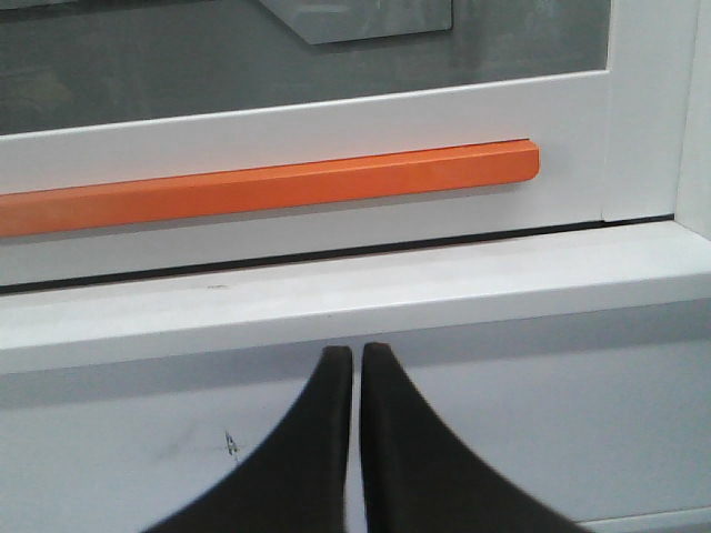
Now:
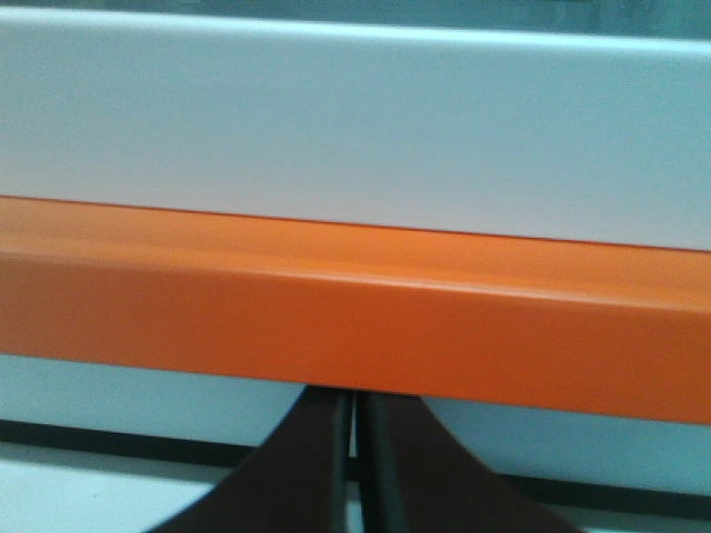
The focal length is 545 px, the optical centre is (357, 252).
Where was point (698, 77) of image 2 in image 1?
[359, 105]
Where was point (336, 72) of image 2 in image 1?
[266, 118]
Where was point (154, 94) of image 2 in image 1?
[213, 132]
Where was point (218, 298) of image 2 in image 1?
[245, 182]
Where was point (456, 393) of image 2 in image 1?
[314, 197]
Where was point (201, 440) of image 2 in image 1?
[238, 257]
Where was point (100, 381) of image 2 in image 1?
[198, 239]
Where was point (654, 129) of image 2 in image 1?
[353, 120]
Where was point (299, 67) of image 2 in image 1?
[255, 118]
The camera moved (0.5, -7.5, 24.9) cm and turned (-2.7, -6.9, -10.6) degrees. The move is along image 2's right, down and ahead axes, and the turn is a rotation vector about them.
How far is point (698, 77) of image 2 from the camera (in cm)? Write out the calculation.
Match in image 1: (359, 105)
Lens distortion: small
With the camera's turn undone = (359, 105) rotated by (2.7, 6.9, 10.6) degrees = (455, 85)
Disparity in x = 455 - 698 = -243 px
Pixels from centre = 455 - 357 = 98 px
Depth = (focal length · move right - pixels from centre · move ahead) / disparity = (545 · 0.5 - 98 · 24.9) / (-243) = (272.5 - 2440.2) / (-243) = -2167.7 / (-243) = 8.9 cm
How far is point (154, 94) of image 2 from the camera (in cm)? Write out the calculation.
Match in image 1: (213, 132)
Lens distortion: small
With the camera's turn undone = (213, 132) rotated by (2.7, 6.9, 10.6) degrees = (306, 89)
Disparity in x = 306 - 154 = 152 px
Pixels from centre = 306 - 357 = -51 px
Depth = (focal length · move right - pixels from centre · move ahead) / disparity = (545 · 0.5 - (-51) · 24.9) / 152 = (272.5 - (-1269.9)) / 152 = 1542.4 / 152 = 10.1 cm
